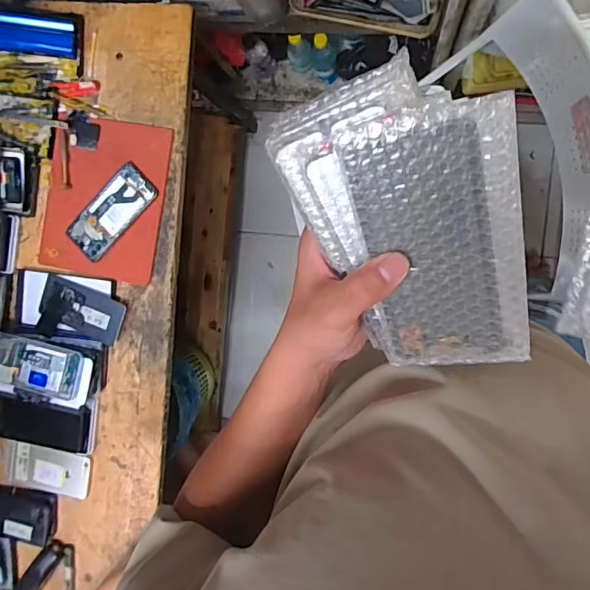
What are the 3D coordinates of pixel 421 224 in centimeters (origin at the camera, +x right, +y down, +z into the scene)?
(7.1, -4.0, 26.1)

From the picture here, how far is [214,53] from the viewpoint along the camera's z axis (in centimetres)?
116.8

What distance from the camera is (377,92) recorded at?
0.241 metres

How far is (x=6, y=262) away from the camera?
811 millimetres

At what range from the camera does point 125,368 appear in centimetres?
80.2

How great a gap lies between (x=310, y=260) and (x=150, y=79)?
0.571 metres

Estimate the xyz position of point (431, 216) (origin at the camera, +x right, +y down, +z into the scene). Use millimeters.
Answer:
(76, -44, 256)

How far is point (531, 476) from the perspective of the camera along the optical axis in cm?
26.0

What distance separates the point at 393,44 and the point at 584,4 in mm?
512

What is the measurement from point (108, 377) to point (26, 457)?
20.2cm

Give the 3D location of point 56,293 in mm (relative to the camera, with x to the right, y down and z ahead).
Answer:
(-391, -4, 802)

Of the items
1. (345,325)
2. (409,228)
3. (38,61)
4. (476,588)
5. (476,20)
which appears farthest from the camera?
(38,61)

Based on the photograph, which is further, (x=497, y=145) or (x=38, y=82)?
(x=38, y=82)

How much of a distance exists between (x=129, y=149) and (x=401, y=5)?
507mm

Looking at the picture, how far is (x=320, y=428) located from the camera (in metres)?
0.379

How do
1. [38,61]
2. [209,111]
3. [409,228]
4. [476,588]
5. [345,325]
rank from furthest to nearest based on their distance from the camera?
1. [209,111]
2. [38,61]
3. [345,325]
4. [409,228]
5. [476,588]

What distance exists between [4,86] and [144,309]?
43.1 cm

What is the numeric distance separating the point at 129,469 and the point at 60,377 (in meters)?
0.187

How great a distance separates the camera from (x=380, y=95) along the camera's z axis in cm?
24.1

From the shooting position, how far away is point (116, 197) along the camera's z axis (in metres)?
0.768

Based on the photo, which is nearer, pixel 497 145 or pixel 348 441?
pixel 497 145

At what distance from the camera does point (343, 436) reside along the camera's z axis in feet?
1.046

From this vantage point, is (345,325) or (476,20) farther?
(476,20)
